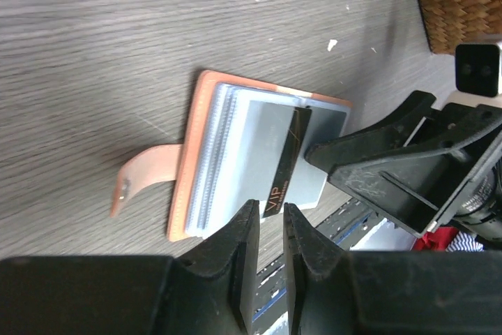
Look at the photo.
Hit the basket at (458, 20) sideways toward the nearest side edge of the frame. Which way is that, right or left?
Right.
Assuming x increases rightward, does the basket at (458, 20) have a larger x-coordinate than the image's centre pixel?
Yes.
